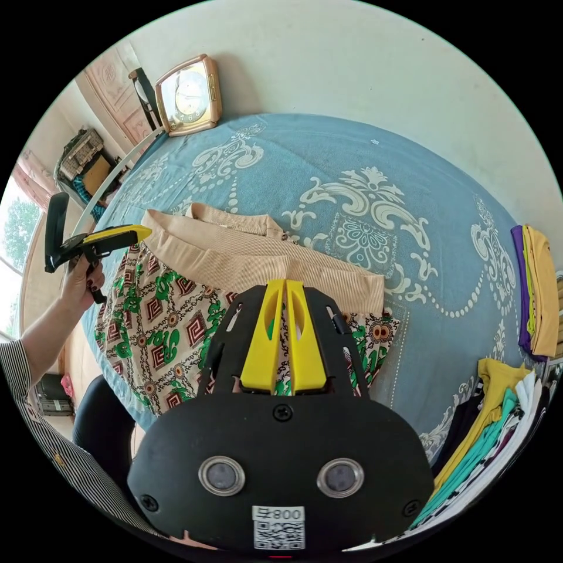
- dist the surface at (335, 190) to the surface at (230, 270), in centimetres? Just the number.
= 23.4
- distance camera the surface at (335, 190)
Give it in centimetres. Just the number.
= 26.6
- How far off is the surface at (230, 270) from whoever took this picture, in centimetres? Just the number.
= 23.7
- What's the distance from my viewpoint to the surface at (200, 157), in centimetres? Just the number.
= 37.7
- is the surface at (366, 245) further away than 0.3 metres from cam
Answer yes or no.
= No
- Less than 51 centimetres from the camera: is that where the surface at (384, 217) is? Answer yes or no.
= Yes
